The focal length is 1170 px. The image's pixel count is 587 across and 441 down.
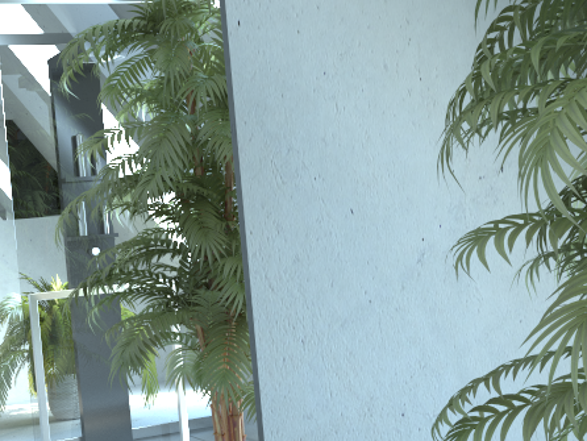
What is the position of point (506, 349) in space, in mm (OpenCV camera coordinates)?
(546, 334, 3055)

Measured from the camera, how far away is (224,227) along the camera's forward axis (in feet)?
8.94

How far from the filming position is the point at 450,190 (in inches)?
118

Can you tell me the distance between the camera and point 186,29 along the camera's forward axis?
2.70 m

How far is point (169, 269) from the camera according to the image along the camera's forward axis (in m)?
2.66

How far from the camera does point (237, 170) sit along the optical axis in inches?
108

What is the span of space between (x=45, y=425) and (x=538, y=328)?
1.26m

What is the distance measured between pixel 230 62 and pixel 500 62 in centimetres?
92

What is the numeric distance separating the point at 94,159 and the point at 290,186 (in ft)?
1.59

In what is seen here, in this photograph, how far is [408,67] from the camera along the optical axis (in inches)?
116

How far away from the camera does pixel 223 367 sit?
271 centimetres

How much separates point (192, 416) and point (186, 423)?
2 centimetres

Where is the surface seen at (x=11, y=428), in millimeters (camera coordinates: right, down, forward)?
(-609, 449, 2475)

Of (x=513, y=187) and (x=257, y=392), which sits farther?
(x=513, y=187)

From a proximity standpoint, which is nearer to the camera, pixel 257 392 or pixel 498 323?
pixel 257 392

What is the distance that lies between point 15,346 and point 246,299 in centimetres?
56

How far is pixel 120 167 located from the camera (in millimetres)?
2611

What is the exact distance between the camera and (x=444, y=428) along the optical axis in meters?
2.96

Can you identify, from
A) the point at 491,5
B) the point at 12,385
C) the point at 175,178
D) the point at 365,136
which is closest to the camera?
the point at 12,385

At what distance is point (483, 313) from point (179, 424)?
0.86m

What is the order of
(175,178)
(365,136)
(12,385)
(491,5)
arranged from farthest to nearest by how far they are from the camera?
(491,5) → (365,136) → (175,178) → (12,385)

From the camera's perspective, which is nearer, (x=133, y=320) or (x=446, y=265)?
(x=133, y=320)

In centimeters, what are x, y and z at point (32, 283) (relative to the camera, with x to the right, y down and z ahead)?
(-57, 14, 251)
